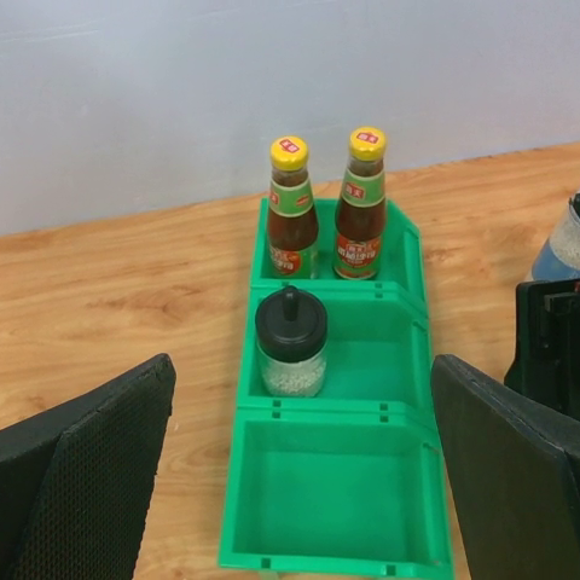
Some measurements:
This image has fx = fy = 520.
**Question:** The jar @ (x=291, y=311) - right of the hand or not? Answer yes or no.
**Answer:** No

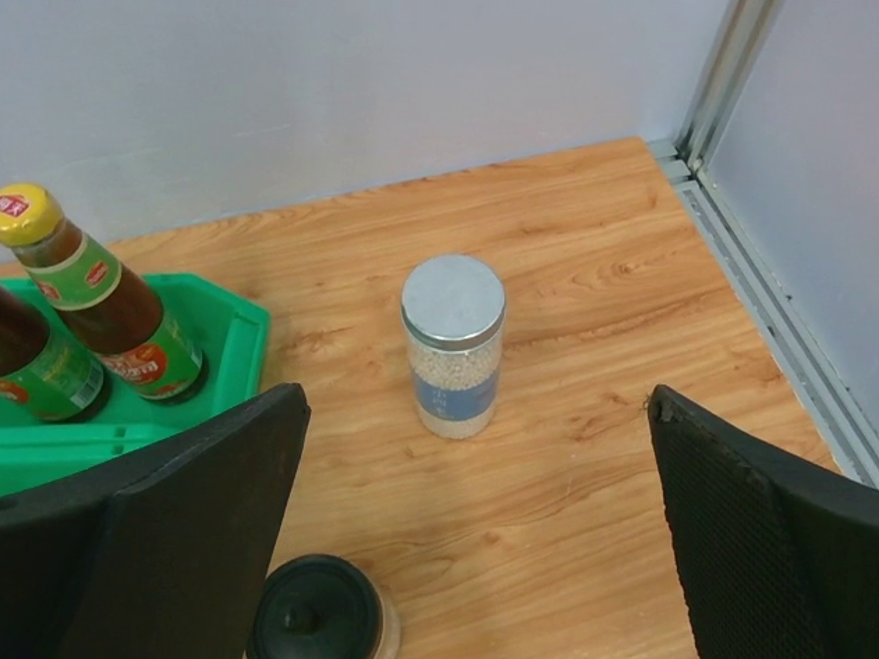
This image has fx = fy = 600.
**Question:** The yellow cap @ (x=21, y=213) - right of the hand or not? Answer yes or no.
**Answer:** No

